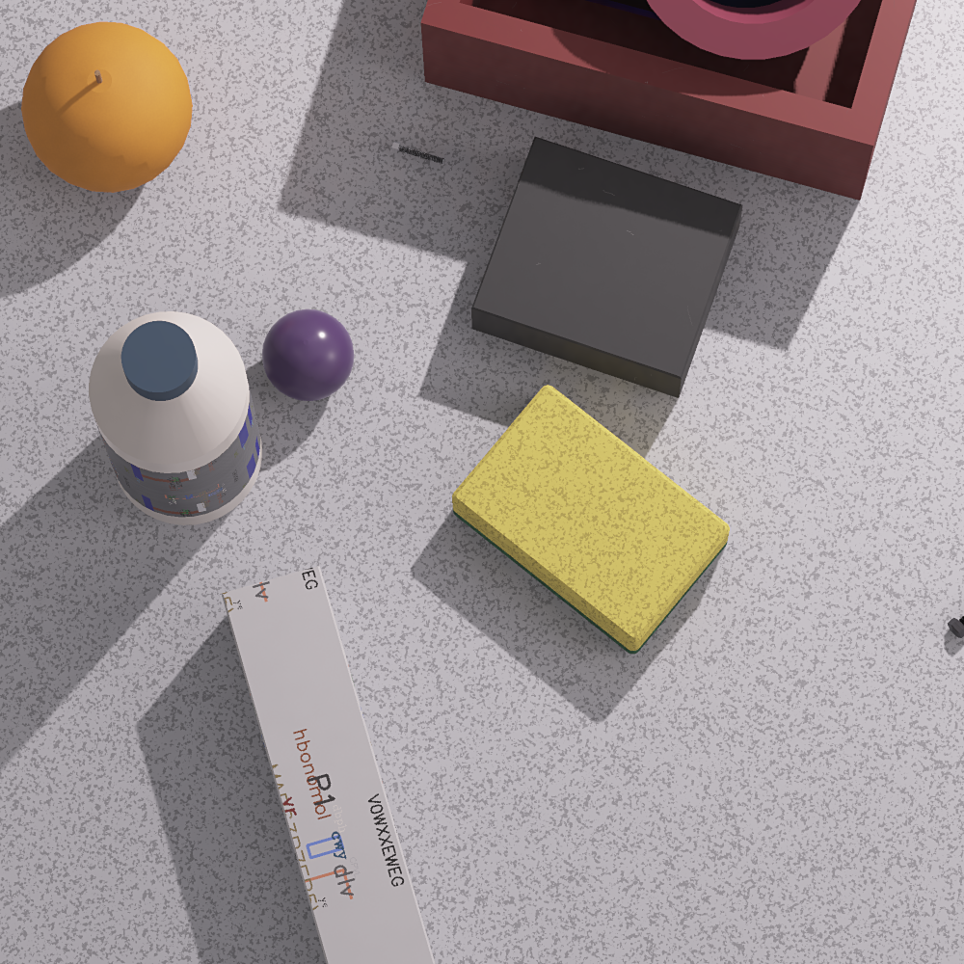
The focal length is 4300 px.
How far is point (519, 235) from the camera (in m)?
1.86
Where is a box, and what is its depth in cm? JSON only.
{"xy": [606, 267], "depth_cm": 185.3}
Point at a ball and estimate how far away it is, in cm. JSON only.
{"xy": [307, 355], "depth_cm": 183.8}
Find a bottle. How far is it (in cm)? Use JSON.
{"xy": [176, 417], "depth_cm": 174.2}
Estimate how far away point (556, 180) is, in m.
1.86
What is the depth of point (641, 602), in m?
1.82
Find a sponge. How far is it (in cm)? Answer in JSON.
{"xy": [590, 519], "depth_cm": 183.2}
